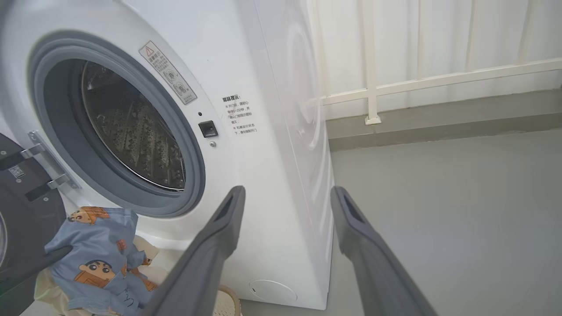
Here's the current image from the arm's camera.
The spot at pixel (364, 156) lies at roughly 88.2 cm from the camera.
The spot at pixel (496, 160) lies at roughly 67.2 cm from the camera.
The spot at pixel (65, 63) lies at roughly 31.0 cm from the camera.
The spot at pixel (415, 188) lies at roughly 67.0 cm from the camera.
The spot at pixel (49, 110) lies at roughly 34.2 cm from the camera.
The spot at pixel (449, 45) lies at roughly 77.6 cm from the camera.
